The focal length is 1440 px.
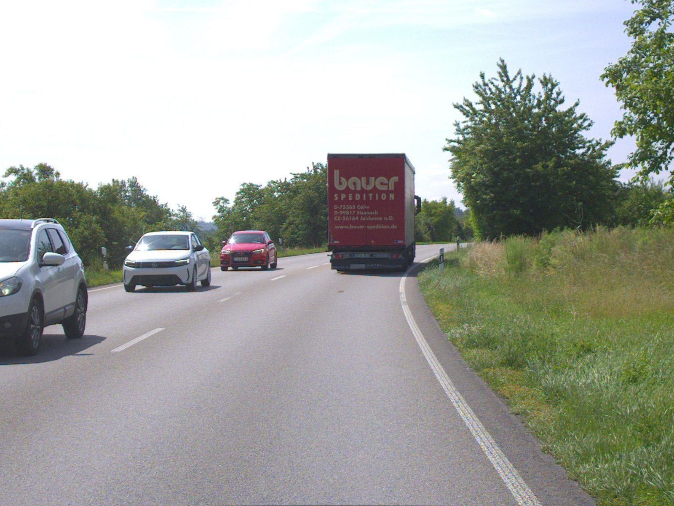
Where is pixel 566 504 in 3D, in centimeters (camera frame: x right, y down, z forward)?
(129, 140, 812)

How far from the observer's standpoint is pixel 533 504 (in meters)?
8.11

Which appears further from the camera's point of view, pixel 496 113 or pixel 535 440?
pixel 496 113

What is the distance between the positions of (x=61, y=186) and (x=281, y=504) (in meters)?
54.8

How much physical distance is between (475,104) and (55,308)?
5358 centimetres

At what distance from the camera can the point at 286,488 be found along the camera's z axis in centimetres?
859

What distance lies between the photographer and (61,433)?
35.2 ft

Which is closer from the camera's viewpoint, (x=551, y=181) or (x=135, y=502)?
(x=135, y=502)

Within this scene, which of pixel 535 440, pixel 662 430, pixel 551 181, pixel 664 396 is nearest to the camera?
pixel 662 430

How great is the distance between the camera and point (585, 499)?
8347mm

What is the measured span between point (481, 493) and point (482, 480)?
445mm

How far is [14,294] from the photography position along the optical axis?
56.7 feet

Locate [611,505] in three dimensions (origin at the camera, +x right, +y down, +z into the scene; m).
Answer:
(1.53, 1.39, 8.04)

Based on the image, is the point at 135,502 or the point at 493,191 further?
the point at 493,191

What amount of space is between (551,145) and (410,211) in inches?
968

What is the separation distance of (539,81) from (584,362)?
56.0 metres

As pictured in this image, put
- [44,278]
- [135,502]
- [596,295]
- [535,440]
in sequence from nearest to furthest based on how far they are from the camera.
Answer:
[135,502] < [535,440] < [44,278] < [596,295]

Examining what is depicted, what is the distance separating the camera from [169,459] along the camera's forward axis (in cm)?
953

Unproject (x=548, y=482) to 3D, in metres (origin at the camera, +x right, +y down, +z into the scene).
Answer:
(1.31, 1.40, 8.91)

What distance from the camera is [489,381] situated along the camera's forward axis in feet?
47.9

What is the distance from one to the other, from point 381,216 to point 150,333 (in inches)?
1031

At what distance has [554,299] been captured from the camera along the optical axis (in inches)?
1107

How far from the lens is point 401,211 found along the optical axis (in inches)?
1828
